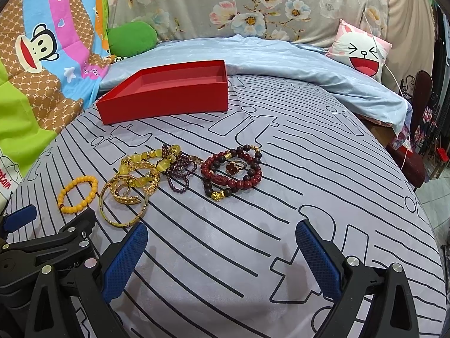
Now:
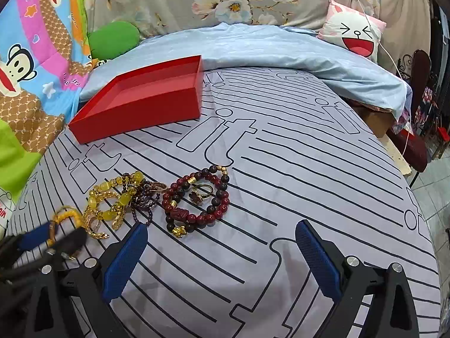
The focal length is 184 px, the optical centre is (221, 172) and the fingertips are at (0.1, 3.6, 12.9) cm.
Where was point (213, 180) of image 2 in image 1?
[245, 157]
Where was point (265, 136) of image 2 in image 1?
[286, 130]
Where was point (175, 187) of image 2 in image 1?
[211, 160]
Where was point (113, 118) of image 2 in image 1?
[143, 102]
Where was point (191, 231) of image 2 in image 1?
[228, 196]
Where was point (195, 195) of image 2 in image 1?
[232, 166]
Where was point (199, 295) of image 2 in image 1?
[240, 252]
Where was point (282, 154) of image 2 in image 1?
[302, 144]
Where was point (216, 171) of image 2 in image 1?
[249, 149]
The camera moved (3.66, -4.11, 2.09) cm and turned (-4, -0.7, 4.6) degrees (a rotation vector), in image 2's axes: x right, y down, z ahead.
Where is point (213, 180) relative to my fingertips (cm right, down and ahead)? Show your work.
In image 1: (245, 157)
Lens distortion: small
Corrected for the turn = (245, 157) rotated by (4, 0.7, -4.6) degrees = (246, 142)
Disparity in y = 142 - 180 = -38 px
Pixels from centre = 142 - 172 = -30 px
Depth = (focal length * move down - pixels from centre * move ahead) / disparity = (184 * (-4.11) - (-30) * 2.09) / (-38) = (-756.24 - (-62.7)) / (-38) = -693.54 / (-38) = 18.3 cm
Right of the camera = (x - centre x) * depth / focal length = (213 - 221) * 18.3 / 184 = -0.8 cm
Down from the camera = (y - centre y) * depth / focal length = (180 - 172) * 18.3 / 184 = 0.8 cm
Offset = (right, down, depth) - fingertips = (-0.8, 0.8, 18.3) - (0.1, 3.6, 12.9) = (-0.9, -2.8, 5.4) cm
Between the fingers? no
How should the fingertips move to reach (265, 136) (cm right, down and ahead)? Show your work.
In image 1: (286, 130)
Lens distortion: too large to triangulate
Depth ≈ 22.3 cm
Right of the camera ≈ 5.5 cm
Down from the camera ≈ -4.5 cm
Offset = (right, down, depth) - fingertips = (5.5, -4.5, 22.3) - (0.1, 3.6, 12.9) = (5.4, -8.1, 9.4) cm
Between the fingers? no
